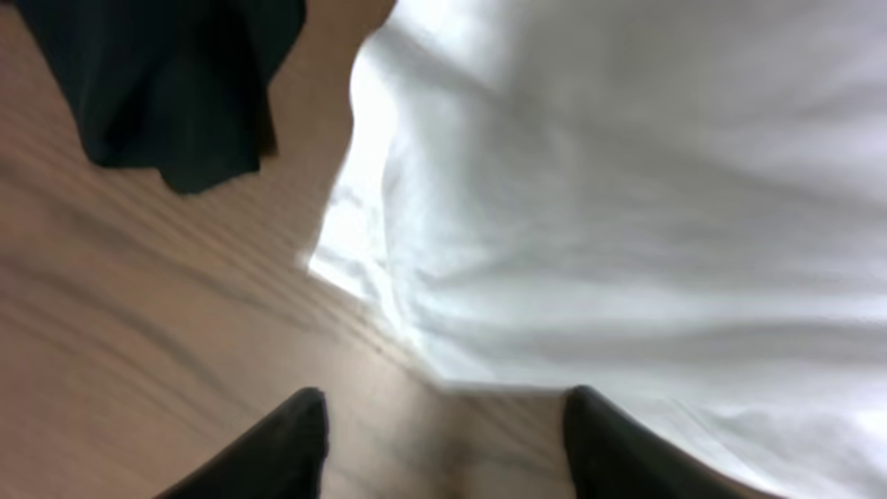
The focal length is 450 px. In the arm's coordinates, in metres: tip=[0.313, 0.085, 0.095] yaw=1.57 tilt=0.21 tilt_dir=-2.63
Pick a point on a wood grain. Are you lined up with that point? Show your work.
Wood grain: pixel (171, 326)
Going straight down, the gripper lands at: (470, 263)
Error right in the image ≈ -0.150 m
Error up in the image ≈ -0.041 m
Image right, in the arm's axes = (cos(yaw), sin(yaw)) = (cos(1.57), sin(1.57)) = (0.001, 1.000)
Image up, in the arm's axes = (-sin(yaw), cos(yaw)) = (-1.000, 0.001)
Move = error right × image right + error up × image up = -0.150 × (0.001, 1.000) + (-0.041) × (-1.000, 0.001) = (0.041, -0.150) m
New position = tip + move = (0.313, 0.085) + (0.041, -0.150) = (0.354, -0.065) m
Distance to move = √(0.041² + (-0.150)²) = 0.156 m
Lined up (within 0.02 m)? 0.156 ≥ 0.02, so no
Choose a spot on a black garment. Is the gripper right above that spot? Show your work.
Black garment: pixel (164, 64)
Going straight down, the gripper lands at: (470, 263)
Error right in the image ≈ -0.106 m
Error up in the image ≈ 0.078 m
Image right, in the arm's axes = (cos(yaw), sin(yaw)) = (cos(1.57), sin(1.57)) = (0.001, 1.000)
Image up, in the arm's axes = (-sin(yaw), cos(yaw)) = (-1.000, 0.001)
Move = error right × image right + error up × image up = -0.106 × (0.001, 1.000) + 0.078 × (-1.000, 0.001) = (-0.078, -0.106) m
New position = tip + move = (0.313, 0.085) + (-0.078, -0.106) = (0.235, -0.021) m
Distance to move = √((-0.078)² + (-0.106)²) = 0.132 m
Lined up (within 0.02 m)? 0.132 ≥ 0.02, so no
